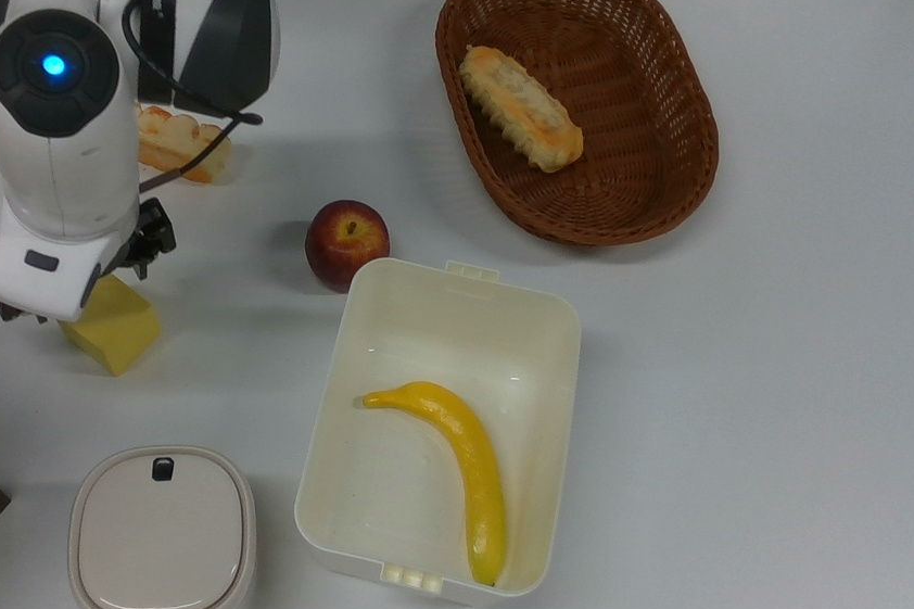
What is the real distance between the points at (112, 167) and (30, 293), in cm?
11.9
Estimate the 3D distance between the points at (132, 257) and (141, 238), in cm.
3.4
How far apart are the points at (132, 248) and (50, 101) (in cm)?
28.4
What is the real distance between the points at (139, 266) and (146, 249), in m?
0.024
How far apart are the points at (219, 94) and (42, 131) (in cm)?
13.2
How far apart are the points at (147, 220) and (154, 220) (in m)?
0.006
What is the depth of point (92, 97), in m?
0.527
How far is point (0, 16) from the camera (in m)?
0.578
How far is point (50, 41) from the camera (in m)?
0.527
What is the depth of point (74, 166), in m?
0.549
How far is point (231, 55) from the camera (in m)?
0.600
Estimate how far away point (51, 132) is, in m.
0.527
